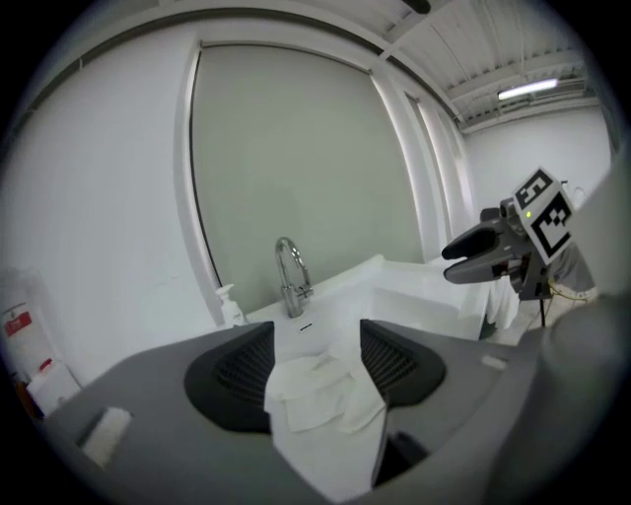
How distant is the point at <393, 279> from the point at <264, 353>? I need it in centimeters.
56.6 centimeters
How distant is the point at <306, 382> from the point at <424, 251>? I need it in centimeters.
135.9 centimeters
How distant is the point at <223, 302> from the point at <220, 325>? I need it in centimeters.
13.4 centimeters
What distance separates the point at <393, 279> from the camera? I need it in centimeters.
53.3 centimeters
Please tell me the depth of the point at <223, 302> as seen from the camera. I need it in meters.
0.339 meters
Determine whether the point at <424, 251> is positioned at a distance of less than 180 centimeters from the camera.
Yes
